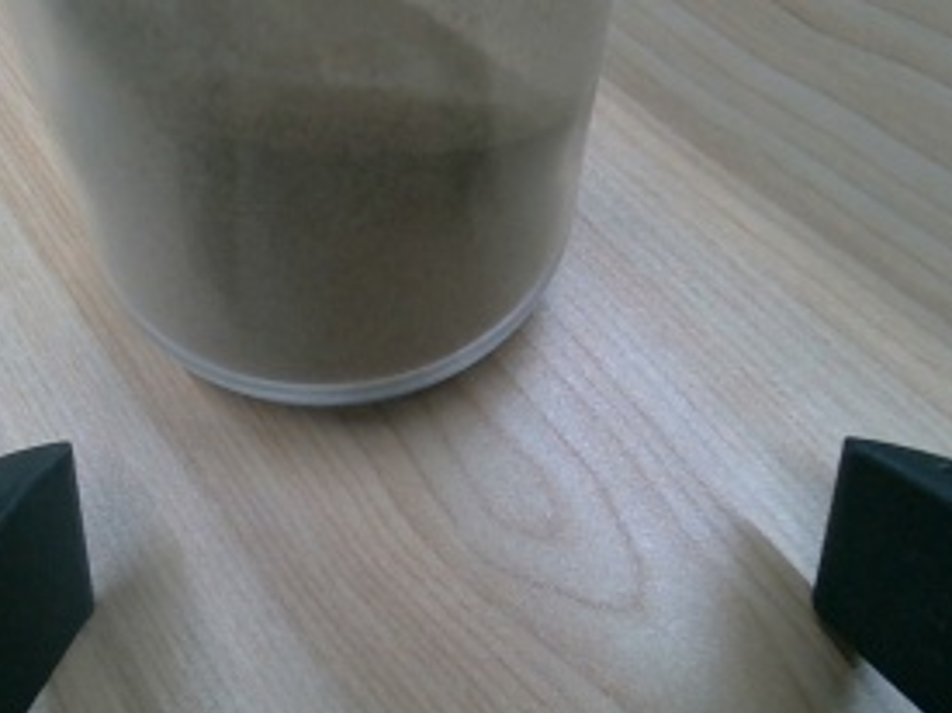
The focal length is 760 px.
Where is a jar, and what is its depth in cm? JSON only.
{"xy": [323, 192], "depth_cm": 9.6}
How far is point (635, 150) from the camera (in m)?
0.173
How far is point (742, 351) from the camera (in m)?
0.147
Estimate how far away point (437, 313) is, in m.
0.122
